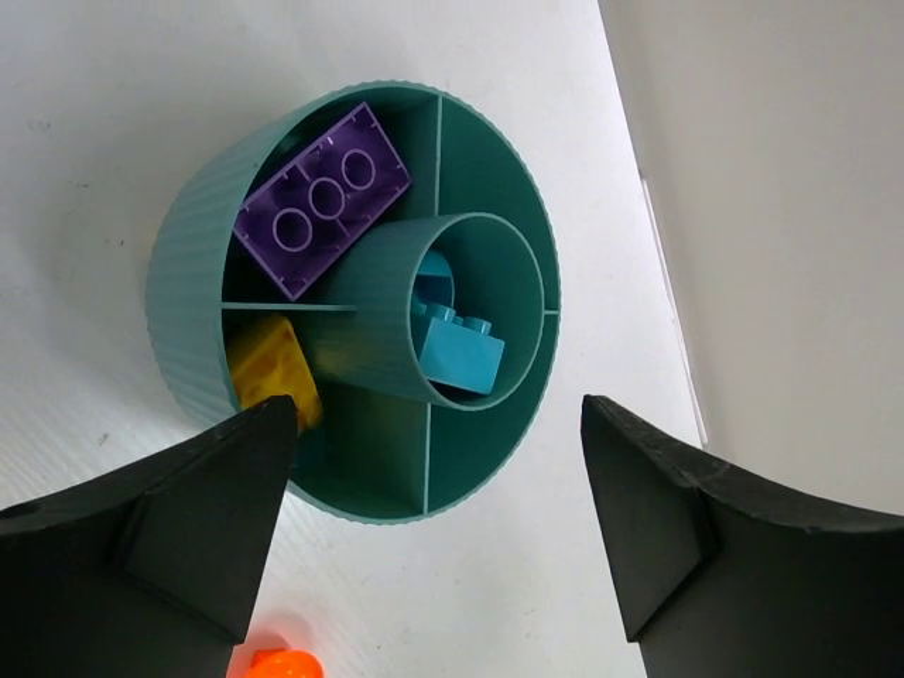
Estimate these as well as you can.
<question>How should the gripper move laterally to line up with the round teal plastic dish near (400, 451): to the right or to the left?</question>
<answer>Left</answer>
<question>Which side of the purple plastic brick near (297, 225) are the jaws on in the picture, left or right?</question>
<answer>Right</answer>
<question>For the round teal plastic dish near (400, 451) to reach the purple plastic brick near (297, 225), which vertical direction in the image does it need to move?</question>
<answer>Up</answer>
